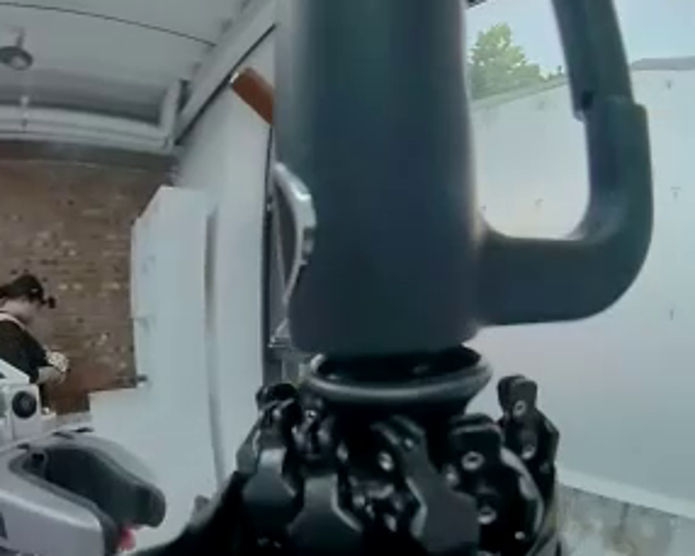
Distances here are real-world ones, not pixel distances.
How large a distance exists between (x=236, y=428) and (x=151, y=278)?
0.92 metres

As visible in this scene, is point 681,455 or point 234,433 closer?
point 681,455

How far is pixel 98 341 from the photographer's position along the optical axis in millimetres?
2422

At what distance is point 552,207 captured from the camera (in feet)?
3.27

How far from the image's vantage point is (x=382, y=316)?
0.07m

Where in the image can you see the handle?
(618, 178)

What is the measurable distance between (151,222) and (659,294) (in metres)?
2.22

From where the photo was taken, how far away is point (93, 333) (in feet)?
7.92

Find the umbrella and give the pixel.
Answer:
[387,110]

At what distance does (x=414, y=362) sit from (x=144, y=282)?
235.8 centimetres

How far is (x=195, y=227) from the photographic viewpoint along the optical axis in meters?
1.98

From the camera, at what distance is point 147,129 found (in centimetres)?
251.5

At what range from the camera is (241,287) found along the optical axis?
2.06 m

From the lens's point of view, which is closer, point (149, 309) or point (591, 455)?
point (591, 455)

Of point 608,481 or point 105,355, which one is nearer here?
point 608,481

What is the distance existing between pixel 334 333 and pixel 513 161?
4.035 feet

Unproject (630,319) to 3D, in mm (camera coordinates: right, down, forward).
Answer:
(708, 57, 771)

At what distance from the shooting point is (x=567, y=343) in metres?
0.89

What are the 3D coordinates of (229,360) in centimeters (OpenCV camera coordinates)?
(-64.2, 41.5, 195.7)
